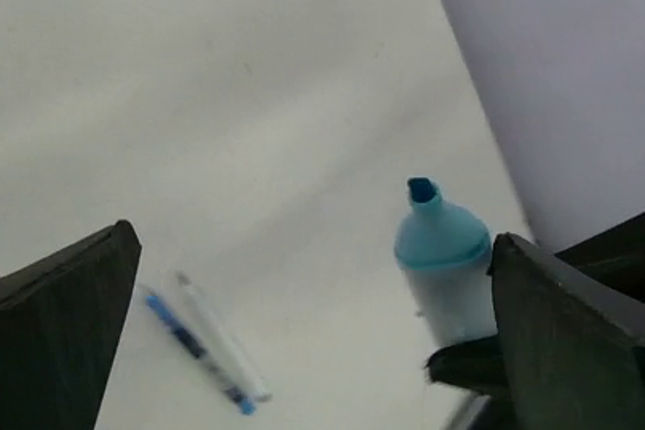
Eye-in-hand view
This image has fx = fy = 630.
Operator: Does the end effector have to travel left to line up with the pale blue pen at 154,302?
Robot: Yes
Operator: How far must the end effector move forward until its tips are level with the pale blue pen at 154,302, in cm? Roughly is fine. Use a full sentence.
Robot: The pale blue pen at 154,302 lies ahead of the gripper tips, along the gripper axis, by 11 centimeters.
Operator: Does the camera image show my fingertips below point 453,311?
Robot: No.
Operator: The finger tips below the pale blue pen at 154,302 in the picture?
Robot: No.
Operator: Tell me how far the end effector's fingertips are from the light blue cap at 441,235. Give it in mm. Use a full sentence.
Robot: Measured from the fingertips, the light blue cap at 441,235 is 31 millimeters away.
